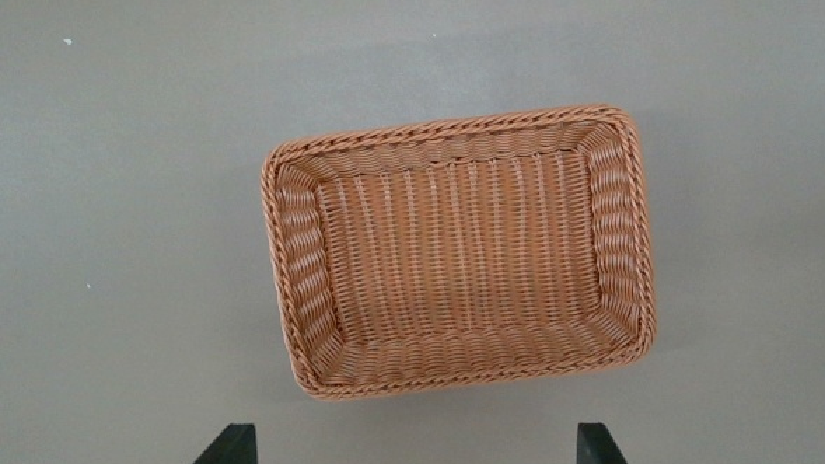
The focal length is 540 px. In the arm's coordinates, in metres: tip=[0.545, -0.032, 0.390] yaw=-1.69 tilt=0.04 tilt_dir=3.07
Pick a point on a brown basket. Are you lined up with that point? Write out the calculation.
Brown basket: pixel (455, 251)
Spot straight below the gripper: (441, 242)
Offset right in the image ≈ 0.014 m
Offset up in the image ≈ -0.009 m
Image right, in the arm's axes = (cos(yaw), sin(yaw)) = (cos(-1.69), sin(-1.69)) = (-0.119, -0.993)
Image up, in the arm's axes = (-sin(yaw), cos(yaw)) = (0.993, -0.119)
Move = offset right × image right + offset up × image up = 0.014 × (-0.119, -0.993) + (-0.009) × (0.993, -0.119) = (-0.011, -0.013) m
Goal = tip + move = (0.545, -0.032) + (-0.011, -0.013) = (0.534, -0.045) m
Length of the move = √((-0.011)² + (-0.013)²) = 0.017 m
Lined up (within 0.02 m)? 0.017 < 0.02, so yes
